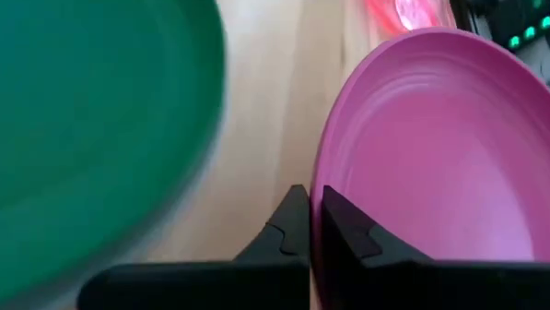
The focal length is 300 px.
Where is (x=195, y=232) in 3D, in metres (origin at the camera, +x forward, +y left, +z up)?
(0.162, 0.043, -0.042)

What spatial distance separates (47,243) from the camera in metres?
0.111

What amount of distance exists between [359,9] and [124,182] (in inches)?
11.55

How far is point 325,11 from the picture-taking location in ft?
0.942

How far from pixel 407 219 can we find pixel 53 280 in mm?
144

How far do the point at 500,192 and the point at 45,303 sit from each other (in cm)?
20.9

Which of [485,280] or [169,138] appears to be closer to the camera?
[485,280]

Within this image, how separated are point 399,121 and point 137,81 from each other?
5.19 inches

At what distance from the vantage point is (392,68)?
0.139 m

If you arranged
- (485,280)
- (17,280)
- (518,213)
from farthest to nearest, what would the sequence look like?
(518,213) > (17,280) > (485,280)

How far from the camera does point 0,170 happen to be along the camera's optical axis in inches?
4.56

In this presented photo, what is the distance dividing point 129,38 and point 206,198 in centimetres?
9.5

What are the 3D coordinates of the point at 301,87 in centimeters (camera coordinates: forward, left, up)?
(23.7, -2.1, 5.4)

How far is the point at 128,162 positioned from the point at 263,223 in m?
0.084

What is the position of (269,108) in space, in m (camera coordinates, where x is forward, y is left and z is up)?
(0.215, 0.004, 0.033)

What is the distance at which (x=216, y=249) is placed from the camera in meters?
0.164

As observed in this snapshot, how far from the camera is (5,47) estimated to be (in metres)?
0.132

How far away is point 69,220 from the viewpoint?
0.386ft

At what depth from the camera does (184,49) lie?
0.539 ft

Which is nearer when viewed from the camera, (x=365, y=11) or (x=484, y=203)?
(x=484, y=203)

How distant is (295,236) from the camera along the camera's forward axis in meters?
0.068

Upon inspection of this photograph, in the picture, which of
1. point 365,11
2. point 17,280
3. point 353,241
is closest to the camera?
point 353,241

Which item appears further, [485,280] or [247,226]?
[247,226]
